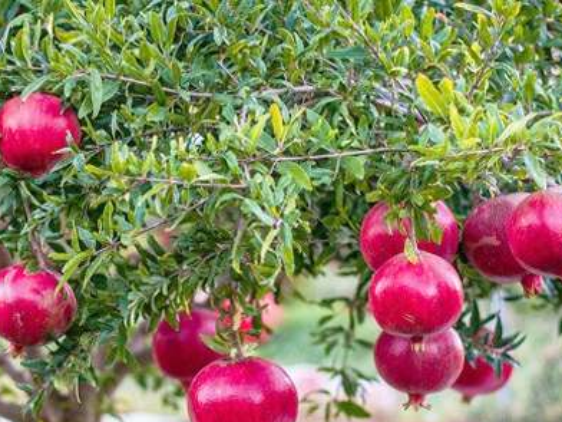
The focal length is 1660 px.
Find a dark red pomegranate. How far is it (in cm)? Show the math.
Pixel: (243, 405)
Edge pixels: (188, 404), (297, 406)
Span in pixels = √((297 - 188)² + (406 - 404)²) = 109 px
Actual span ≈ 9.5 cm
Depth = focal length × actual span / span in pixels = 1660 × 9.5 / 109 = 144.7 cm
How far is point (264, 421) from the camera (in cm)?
144.1
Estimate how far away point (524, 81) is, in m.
1.44
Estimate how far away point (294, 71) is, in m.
1.42
